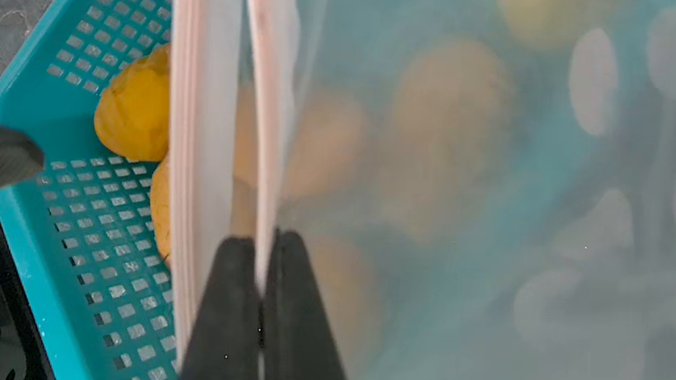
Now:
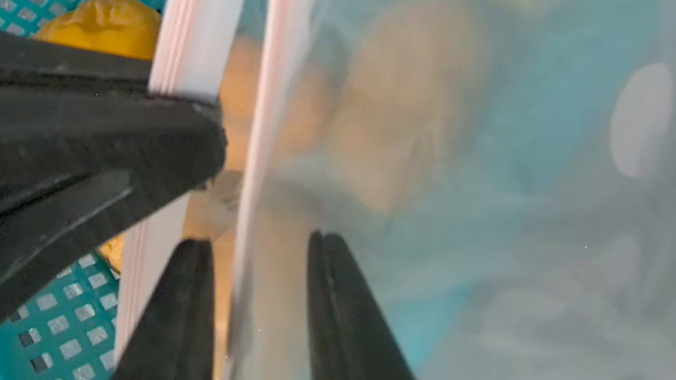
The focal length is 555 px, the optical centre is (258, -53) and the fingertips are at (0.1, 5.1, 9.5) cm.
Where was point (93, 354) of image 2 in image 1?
[155, 337]
